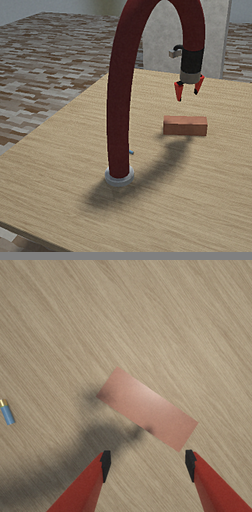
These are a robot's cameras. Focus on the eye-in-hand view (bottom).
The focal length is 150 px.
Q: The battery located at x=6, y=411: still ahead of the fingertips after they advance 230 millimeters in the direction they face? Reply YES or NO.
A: NO.
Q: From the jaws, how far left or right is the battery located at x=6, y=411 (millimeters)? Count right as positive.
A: -235
